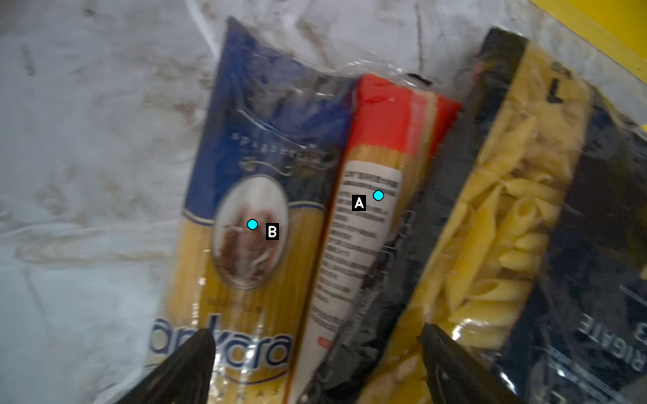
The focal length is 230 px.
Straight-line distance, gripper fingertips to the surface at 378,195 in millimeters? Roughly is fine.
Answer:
77 mm
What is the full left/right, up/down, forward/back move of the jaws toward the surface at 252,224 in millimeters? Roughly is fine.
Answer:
34 mm to the left, 30 mm up, 42 mm forward
